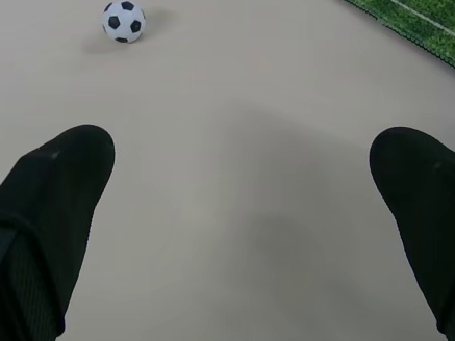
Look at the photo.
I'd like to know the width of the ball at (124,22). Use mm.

25 mm

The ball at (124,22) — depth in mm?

228 mm

